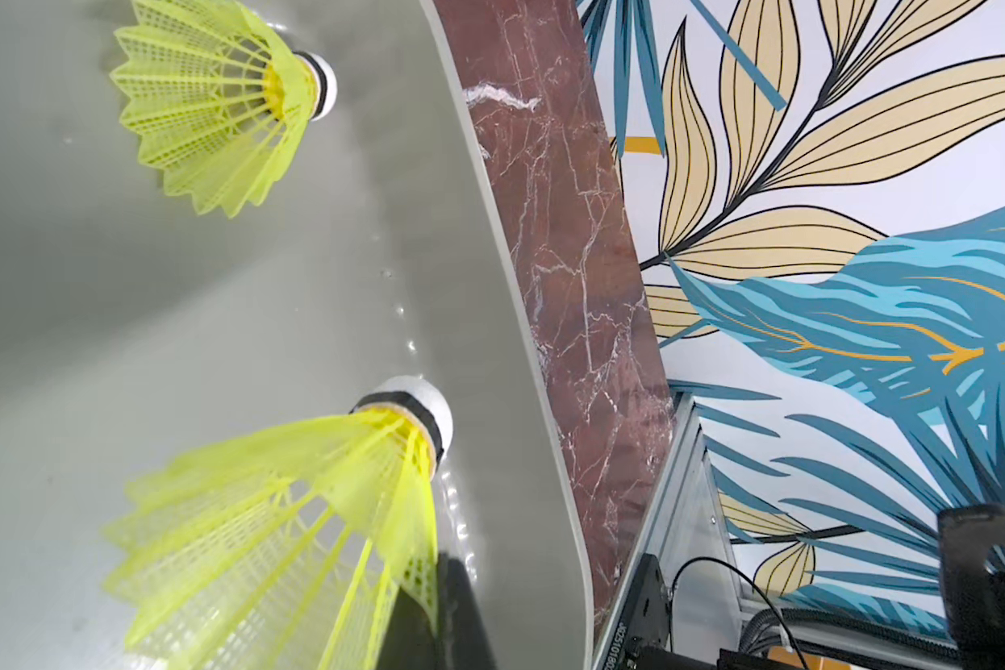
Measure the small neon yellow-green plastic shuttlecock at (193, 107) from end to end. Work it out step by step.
Actual span ≈ 5.9 cm
Endpoints: (152, 166), (256, 17)
Span in the image = √((256 − 152)² + (166 − 17)²) = 182 px
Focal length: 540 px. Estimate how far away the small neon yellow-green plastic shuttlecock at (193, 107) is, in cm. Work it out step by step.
Depth = focal length × actual span / span in the image = 540 × 5.9 / 182 = 17.5 cm
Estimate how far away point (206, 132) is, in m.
0.191
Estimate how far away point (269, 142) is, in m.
0.196
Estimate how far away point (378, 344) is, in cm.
25.7
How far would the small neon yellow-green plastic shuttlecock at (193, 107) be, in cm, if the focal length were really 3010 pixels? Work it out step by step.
Depth = focal length × actual span / span in the image = 3010 × 5.9 / 182 = 97.6 cm
